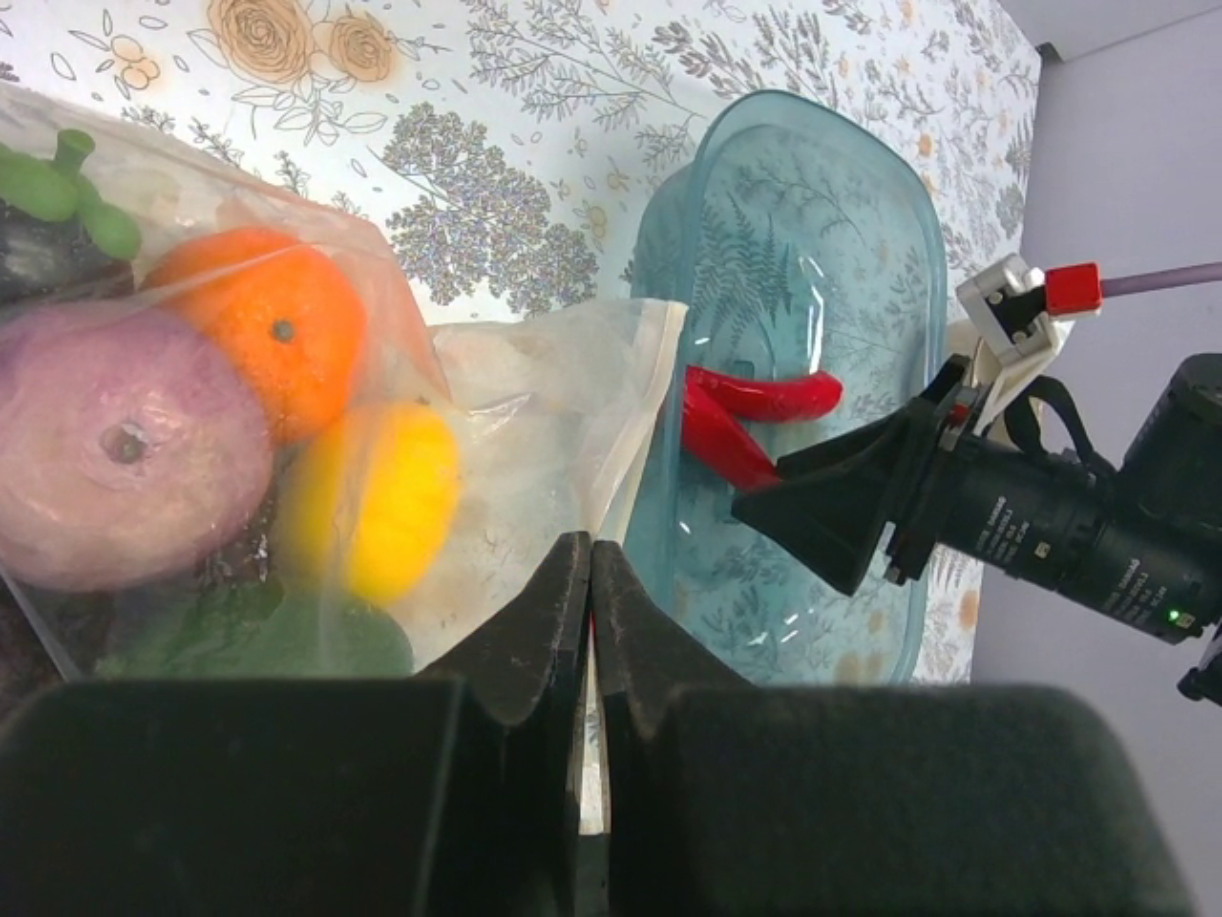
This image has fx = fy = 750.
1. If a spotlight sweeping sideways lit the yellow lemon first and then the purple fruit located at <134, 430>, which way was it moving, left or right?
left
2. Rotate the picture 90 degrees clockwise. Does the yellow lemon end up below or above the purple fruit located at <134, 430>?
below
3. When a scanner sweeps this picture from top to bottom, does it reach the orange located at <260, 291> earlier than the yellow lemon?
yes
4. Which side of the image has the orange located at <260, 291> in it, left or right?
left
